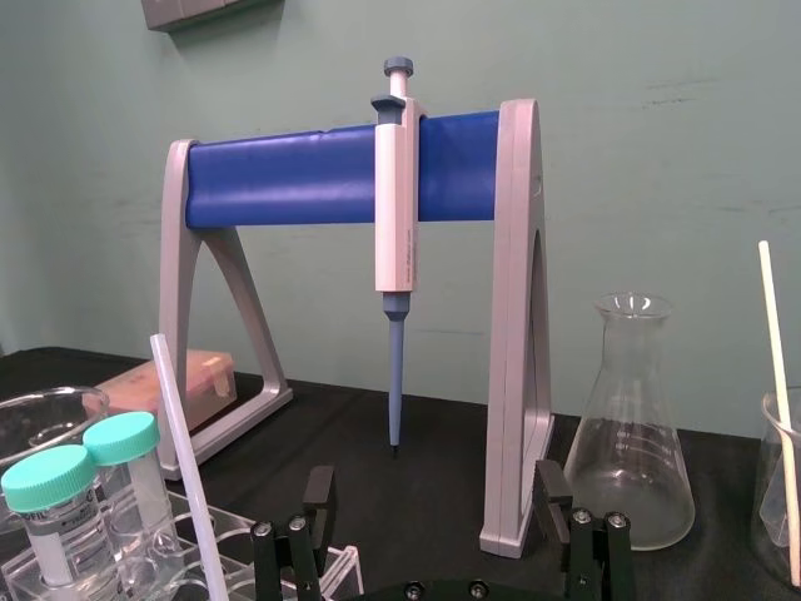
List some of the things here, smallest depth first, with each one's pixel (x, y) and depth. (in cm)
white plastic stick: [210, 560]; 20.6 cm
vial with teal cap: [51, 490]; 21.6 cm
vial with teal cap: [123, 447]; 24.5 cm
glass beaker: [770, 539]; 28.0 cm
glass erlenmeyer flask: [625, 455]; 29.3 cm
pipette: [397, 129]; 29.6 cm
blue pipette stand: [487, 165]; 30.6 cm
glass beaker: [33, 422]; 31.2 cm
orange plastic box: [210, 386]; 52.2 cm

